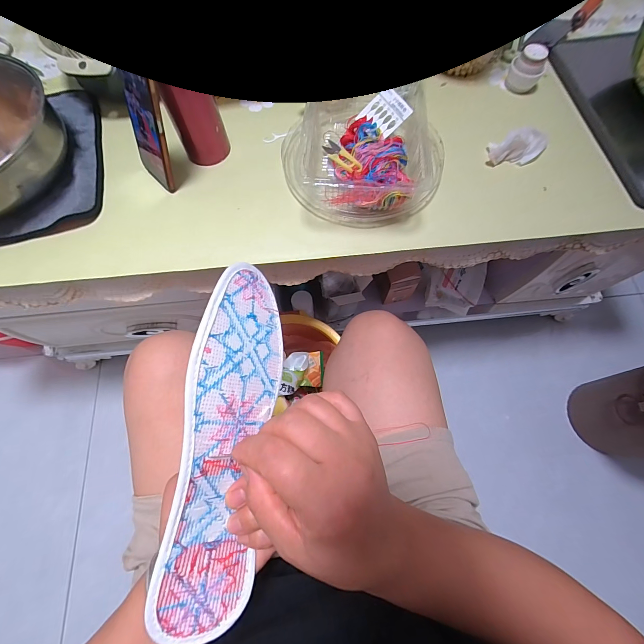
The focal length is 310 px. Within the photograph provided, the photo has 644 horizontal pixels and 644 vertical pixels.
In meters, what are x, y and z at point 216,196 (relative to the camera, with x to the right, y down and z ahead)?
(-0.158, -0.189, 0.466)

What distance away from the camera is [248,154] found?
491mm

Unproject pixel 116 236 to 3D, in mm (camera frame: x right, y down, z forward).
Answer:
(-290, -120, 438)

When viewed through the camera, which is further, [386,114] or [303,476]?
[386,114]

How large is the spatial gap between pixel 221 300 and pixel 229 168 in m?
0.356

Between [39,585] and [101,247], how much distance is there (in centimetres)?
89.3

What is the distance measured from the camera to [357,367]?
45.6cm

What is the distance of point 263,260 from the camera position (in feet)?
1.384

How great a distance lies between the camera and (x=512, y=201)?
461 mm

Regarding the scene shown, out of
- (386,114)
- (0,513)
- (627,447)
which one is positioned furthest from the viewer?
(0,513)

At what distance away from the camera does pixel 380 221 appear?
43.5cm

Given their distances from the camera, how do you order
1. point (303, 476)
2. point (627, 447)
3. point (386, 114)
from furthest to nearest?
point (627, 447) → point (386, 114) → point (303, 476)

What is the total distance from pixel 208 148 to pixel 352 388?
412 mm

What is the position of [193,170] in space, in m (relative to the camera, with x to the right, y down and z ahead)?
(-0.201, -0.238, 0.485)

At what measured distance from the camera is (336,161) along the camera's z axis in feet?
1.501

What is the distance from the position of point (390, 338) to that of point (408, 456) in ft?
0.528

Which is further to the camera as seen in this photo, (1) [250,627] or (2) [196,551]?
(1) [250,627]

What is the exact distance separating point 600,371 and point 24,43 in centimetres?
156.1

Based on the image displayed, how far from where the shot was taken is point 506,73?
0.528 m

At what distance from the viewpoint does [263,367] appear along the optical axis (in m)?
0.244

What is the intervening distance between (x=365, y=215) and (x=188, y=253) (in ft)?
0.827

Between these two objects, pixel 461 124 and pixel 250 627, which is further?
pixel 461 124

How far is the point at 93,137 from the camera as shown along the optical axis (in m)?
0.503
